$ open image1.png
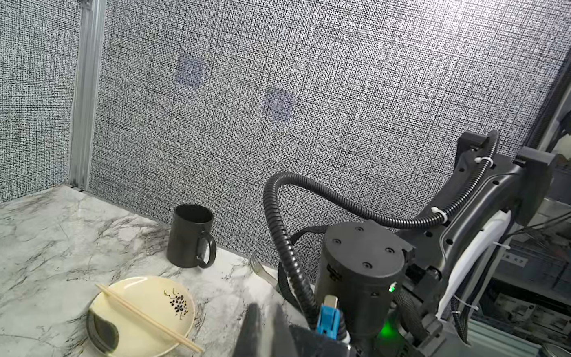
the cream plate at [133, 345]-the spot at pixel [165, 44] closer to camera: the cream plate at [133, 345]
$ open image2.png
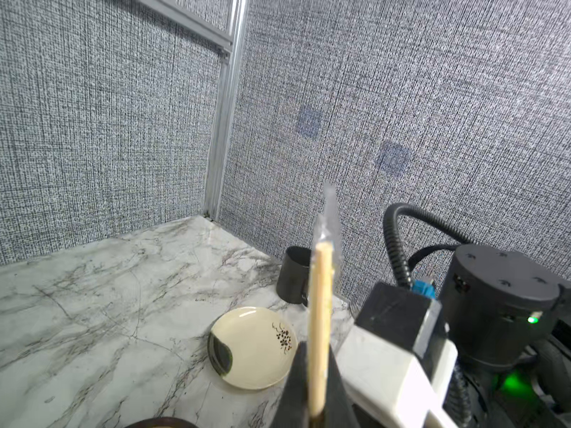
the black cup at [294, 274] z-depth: 19.6 in
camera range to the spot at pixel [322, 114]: 23.4 in
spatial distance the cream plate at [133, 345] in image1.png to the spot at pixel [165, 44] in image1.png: 22.9 in
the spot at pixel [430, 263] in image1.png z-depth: 11.3 in
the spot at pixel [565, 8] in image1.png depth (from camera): 20.8 in
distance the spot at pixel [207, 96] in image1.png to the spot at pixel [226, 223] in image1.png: 11.9 in
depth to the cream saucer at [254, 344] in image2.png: 16.1 in
